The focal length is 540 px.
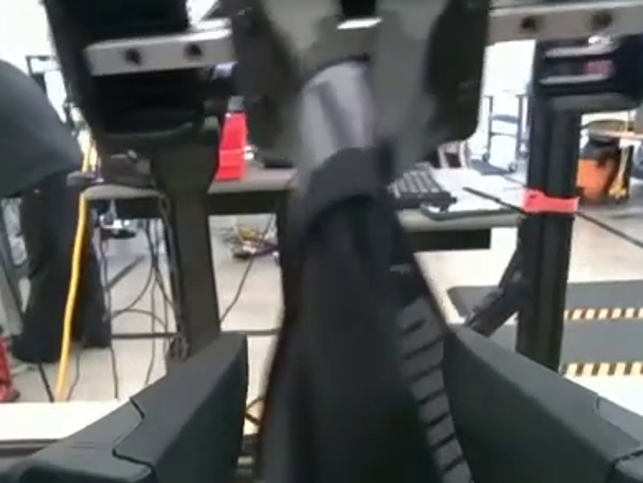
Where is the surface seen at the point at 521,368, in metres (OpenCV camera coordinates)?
(0.032, 0.020, 0.086)

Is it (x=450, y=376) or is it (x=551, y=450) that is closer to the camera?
(x=551, y=450)

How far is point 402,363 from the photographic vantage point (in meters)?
0.098

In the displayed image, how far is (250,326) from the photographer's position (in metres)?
2.523

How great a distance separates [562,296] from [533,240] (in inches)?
2.49

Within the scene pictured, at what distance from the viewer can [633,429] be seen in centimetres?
6.6

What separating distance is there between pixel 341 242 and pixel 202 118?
128mm

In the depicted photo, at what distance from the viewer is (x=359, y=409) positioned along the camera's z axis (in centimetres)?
9.5

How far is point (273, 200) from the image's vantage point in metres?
0.933

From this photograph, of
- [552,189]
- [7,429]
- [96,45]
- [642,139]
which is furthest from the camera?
[642,139]

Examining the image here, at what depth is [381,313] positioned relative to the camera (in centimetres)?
9.8

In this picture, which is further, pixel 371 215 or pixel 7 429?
pixel 7 429

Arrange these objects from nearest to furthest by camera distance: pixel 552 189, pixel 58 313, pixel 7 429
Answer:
pixel 552 189, pixel 7 429, pixel 58 313

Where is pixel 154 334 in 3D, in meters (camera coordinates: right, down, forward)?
(-0.799, 0.447, 2.512)

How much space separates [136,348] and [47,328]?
0.389 m

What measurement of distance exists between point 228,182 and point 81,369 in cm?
164.9

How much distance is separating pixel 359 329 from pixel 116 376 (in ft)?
7.596

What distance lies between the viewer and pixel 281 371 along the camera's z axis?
108 mm

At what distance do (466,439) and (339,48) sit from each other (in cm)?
10.6

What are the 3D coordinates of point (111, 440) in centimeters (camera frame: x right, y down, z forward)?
(-2.5, 2.3, 6.1)

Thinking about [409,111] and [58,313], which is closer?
[409,111]

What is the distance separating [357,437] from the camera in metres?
0.095

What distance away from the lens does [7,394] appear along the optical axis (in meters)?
1.941
